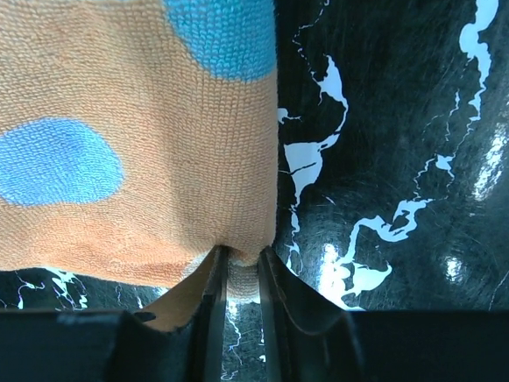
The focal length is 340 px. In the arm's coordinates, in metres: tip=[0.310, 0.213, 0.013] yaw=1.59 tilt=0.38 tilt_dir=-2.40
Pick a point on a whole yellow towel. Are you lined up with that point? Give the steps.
Whole yellow towel: at (121, 121)
Going straight down, the gripper lands at: (242, 252)
Error right in the image ≈ -0.035 m
Error up in the image ≈ 0.062 m
Image right, in the arm's axes = (cos(yaw), sin(yaw)) = (cos(1.59), sin(1.59)) = (-0.019, 1.000)
Image up, in the arm's axes = (-sin(yaw), cos(yaw)) = (-1.000, -0.019)
Move = error right × image right + error up × image up = -0.035 × (-0.019, 1.000) + 0.062 × (-1.000, -0.019) = (-0.061, -0.036) m
Goal = tip + move = (0.310, 0.213) + (-0.061, -0.036) = (0.249, 0.177) m
Distance to move = √((-0.061)² + (-0.036)²) = 0.071 m
Lined up (within 0.02 m)? 0.071 ≥ 0.02, so no
